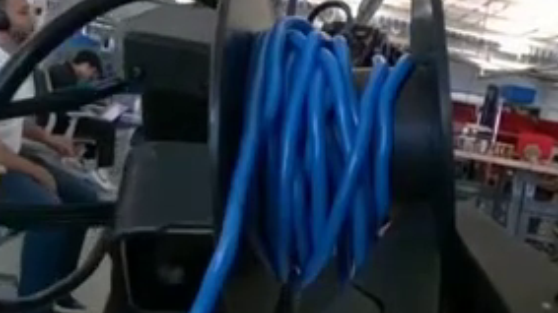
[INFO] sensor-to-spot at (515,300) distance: 67 millimeters.
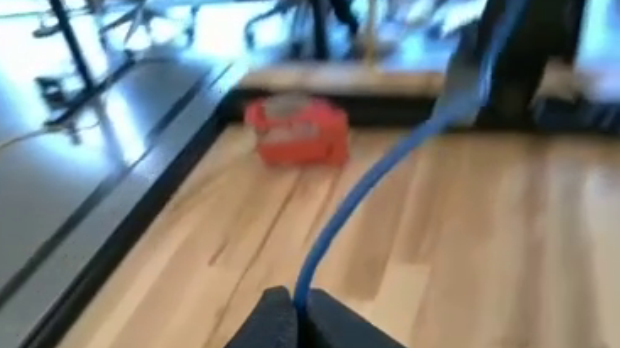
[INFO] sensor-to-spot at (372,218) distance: 600 millimeters.
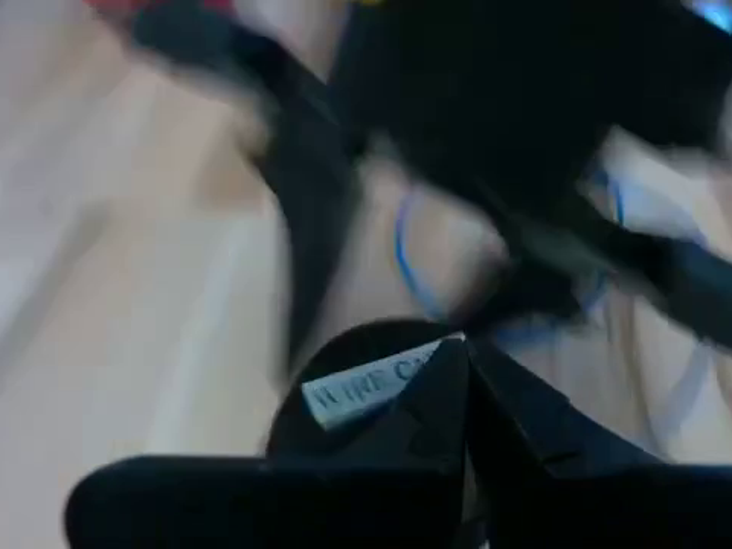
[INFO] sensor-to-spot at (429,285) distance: 208 millimeters.
